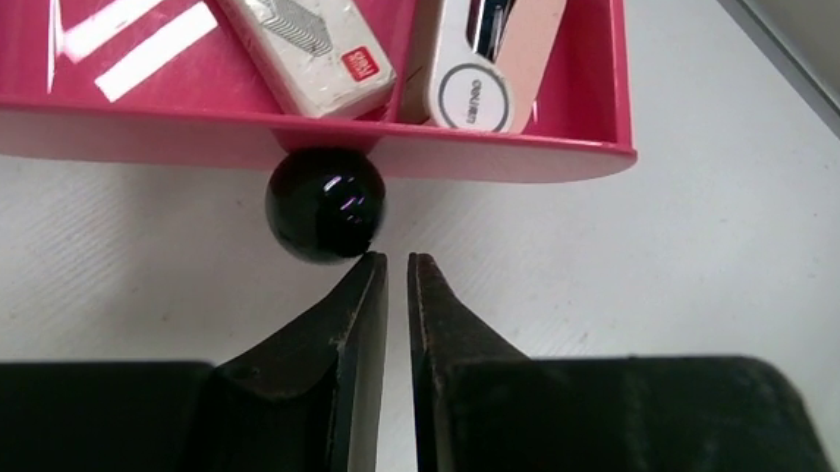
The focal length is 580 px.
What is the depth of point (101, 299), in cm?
23.9
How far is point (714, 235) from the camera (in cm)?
36.1
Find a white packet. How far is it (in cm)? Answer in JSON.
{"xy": [298, 13], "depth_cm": 15.0}
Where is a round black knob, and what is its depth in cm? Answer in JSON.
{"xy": [326, 204], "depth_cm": 13.3}
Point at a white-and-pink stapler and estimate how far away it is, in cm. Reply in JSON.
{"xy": [481, 38], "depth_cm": 15.9}
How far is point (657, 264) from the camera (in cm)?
33.9
